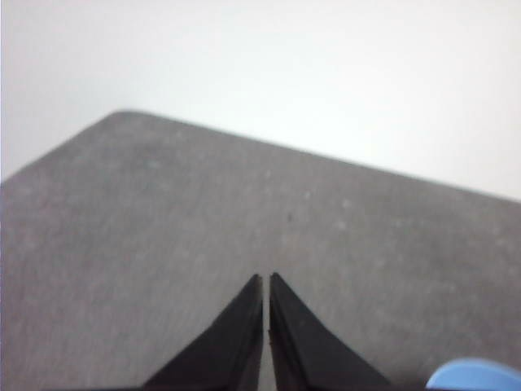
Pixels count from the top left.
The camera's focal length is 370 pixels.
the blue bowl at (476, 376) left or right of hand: right
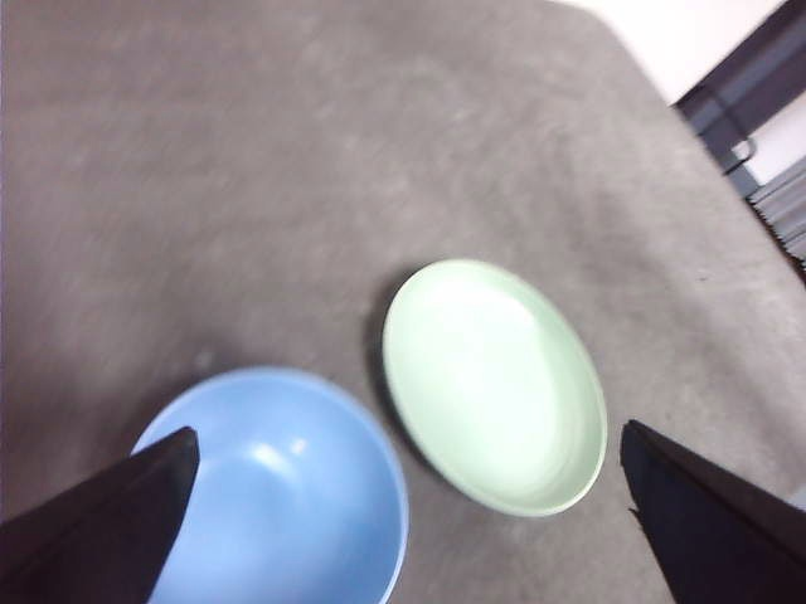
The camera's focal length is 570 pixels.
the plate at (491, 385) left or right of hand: right
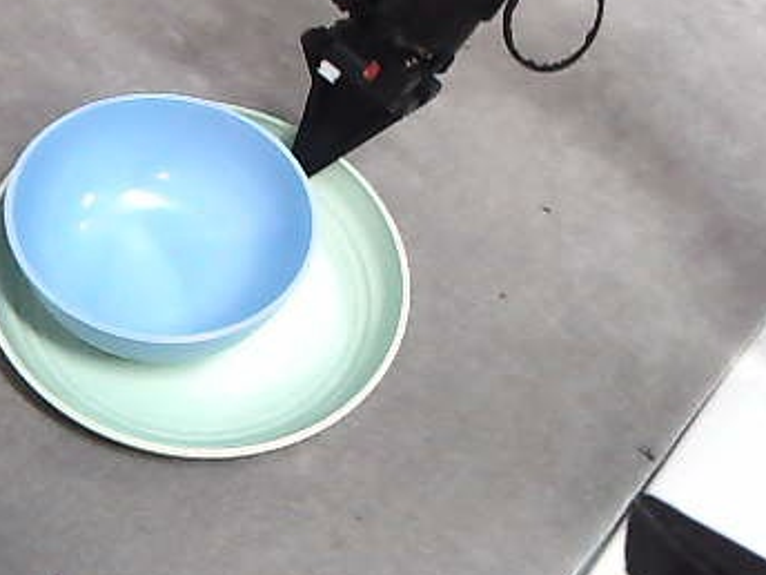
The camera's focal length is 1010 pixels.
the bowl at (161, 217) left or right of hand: left
